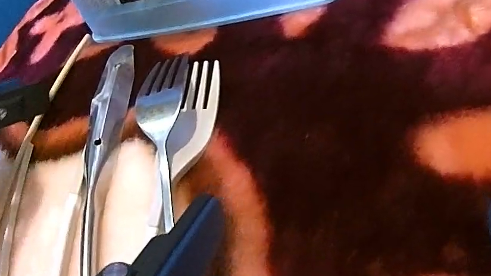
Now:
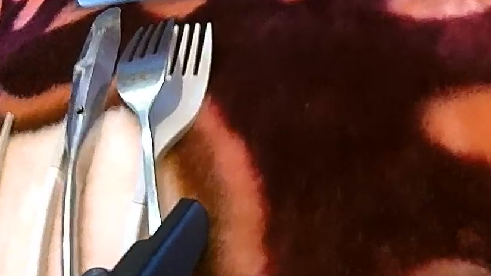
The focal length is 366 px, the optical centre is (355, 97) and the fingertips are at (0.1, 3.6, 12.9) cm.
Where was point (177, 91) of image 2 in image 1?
[190, 122]
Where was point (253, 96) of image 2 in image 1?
[257, 128]
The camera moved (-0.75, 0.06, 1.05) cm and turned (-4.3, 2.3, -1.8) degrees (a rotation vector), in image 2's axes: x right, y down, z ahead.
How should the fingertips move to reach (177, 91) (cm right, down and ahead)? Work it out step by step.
Same point in image 1: (190, 122)
Lens distortion: too large to triangulate
Estimated depth ≈ 13.1 cm
Right of the camera ≈ -6.9 cm
Down from the camera ≈ -0.3 cm
From the fingertips = (right, down, depth) − fingertips = (-6.9, -0.3, 13.1) − (0.1, 3.6, 12.9) = (-7.0, -3.9, 0.2) cm
Between the fingers? no
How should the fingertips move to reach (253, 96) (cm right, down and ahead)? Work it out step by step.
Same point in image 1: (257, 128)
Lens distortion: small
Corrected for the turn = (257, 128) rotated by (4.3, -2.3, 1.8) degrees = (241, 97)
Parallax in x = 241 − 253 = -12 px
Pixels from centre = 241 − 355 = -114 px
Depth = (focal length × move right − pixels from centre × move ahead) / parallax = (366 × (-0.75) − (-114) × 1.05) / (-12) = (-274.5 − (-119.7)) / (-12) = -154.8 / (-12) = 12.9 cm
Right of the camera = (x − centre x) × depth / focal length = (253 − 355) × 12.9 / 366 = -3.6 cm
Down from the camera = (y − centre y) × depth / focal length = (96 − 97) × 12.9 / 366 = 0.0 cm
From the fingertips = (right, down, depth) − fingertips = (-3.6, 0.0, 12.9) − (0.1, 3.6, 12.9) = (-3.7, -3.6, 0.0) cm
Between the fingers? no
